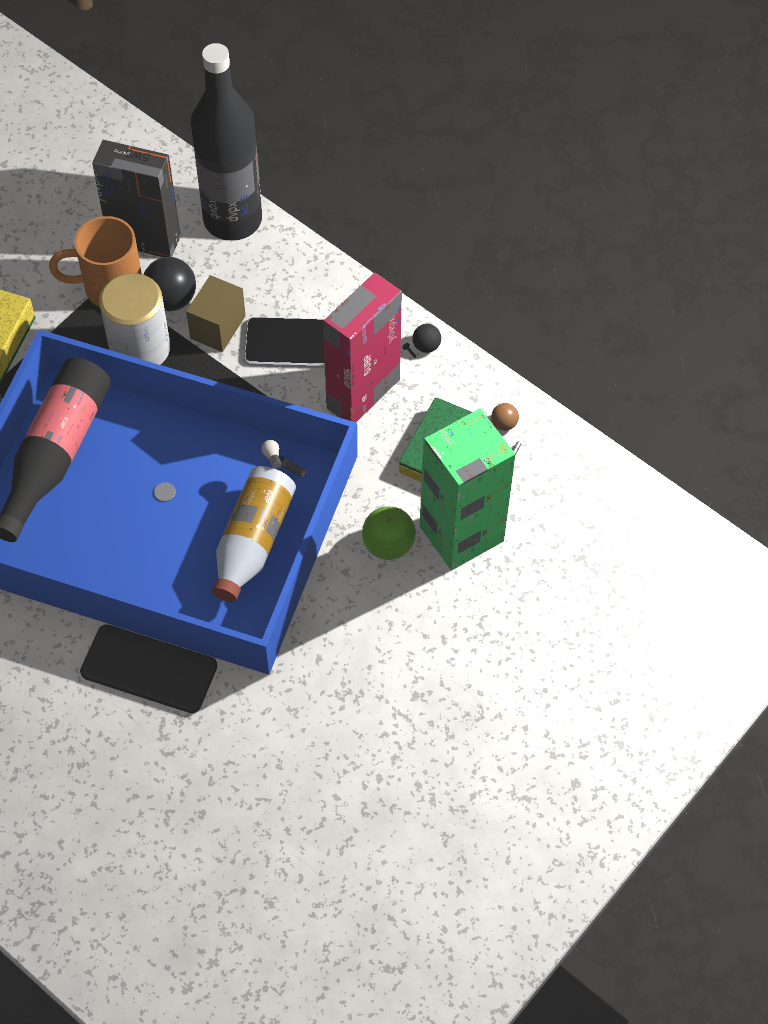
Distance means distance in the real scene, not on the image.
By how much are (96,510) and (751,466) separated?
1223mm

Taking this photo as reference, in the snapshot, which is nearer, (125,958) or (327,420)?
(125,958)

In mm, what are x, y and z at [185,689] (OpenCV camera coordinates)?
(-220, 197, 2077)

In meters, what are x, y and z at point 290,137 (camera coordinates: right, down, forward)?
(-0.165, -0.661, 3.309)

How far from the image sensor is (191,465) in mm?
2220

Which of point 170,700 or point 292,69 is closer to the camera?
point 170,700

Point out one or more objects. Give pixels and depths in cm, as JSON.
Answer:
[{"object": "ball", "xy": [173, 281], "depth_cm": 227.8}, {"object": "coin", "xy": [164, 491], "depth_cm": 220.1}]

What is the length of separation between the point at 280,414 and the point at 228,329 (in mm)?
160

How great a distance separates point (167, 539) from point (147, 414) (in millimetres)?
173

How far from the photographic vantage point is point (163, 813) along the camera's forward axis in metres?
2.016

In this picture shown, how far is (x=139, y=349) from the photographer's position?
7.344 feet

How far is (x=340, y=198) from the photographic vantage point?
10.644 ft

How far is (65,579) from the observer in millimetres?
2066

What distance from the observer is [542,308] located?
10.287ft

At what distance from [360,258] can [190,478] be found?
1064 mm

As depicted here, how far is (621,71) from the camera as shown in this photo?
133.35 inches

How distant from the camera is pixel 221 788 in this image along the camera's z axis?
2.030m

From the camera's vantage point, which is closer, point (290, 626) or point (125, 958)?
point (125, 958)
